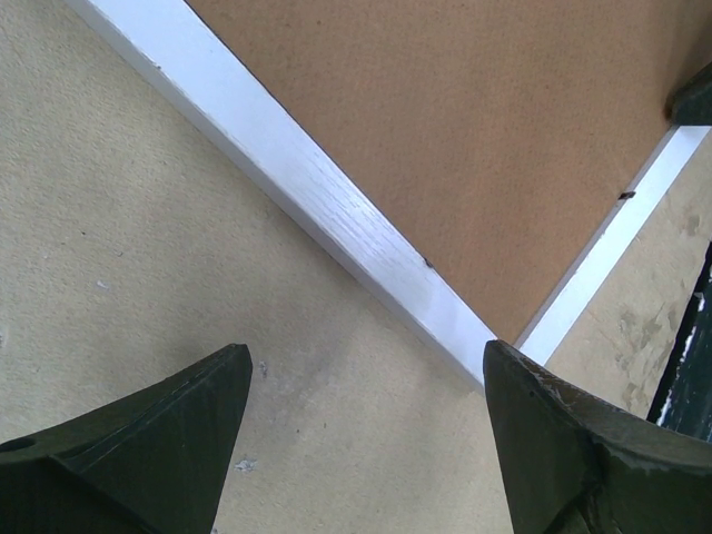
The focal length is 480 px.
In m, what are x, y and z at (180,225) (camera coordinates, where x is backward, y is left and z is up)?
(-0.158, 0.056, 0.013)

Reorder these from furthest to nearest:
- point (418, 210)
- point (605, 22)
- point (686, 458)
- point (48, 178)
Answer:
point (605, 22), point (418, 210), point (48, 178), point (686, 458)

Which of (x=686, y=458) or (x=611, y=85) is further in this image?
(x=611, y=85)

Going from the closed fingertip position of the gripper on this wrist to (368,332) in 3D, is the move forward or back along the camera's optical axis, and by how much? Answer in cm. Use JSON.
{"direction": "forward", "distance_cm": 4.2}

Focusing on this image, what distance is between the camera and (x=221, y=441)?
0.123m

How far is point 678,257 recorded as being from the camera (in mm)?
265

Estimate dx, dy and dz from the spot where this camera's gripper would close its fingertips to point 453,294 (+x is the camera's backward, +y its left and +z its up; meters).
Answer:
(-0.025, -0.032, 0.016)

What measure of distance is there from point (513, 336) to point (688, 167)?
6.44 inches

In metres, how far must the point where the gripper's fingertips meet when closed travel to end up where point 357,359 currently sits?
0.043

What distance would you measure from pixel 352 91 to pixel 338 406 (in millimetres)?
117

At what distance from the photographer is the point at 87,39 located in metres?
0.141

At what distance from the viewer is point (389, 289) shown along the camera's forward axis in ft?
0.532

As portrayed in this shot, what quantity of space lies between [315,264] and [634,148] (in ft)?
0.506

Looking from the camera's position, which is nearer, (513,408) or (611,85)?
(513,408)

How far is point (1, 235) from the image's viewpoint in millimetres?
140

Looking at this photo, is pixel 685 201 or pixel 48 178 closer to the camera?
pixel 48 178

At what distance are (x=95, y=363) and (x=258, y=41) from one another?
109 mm

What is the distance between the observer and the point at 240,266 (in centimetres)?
16.7

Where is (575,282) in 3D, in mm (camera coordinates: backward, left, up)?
(-199, -95, -6)

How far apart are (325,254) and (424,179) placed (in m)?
0.045

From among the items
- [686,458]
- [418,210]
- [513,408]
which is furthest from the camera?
[418,210]

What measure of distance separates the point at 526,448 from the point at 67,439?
0.287ft

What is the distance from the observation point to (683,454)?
2.39 inches

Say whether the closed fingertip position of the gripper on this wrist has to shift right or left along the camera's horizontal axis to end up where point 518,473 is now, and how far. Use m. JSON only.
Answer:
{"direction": "right", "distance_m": 0.035}

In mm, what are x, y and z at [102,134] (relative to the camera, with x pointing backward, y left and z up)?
(-145, 74, 39)

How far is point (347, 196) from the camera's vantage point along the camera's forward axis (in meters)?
0.152

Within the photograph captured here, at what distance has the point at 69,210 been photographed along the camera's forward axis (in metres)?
0.145
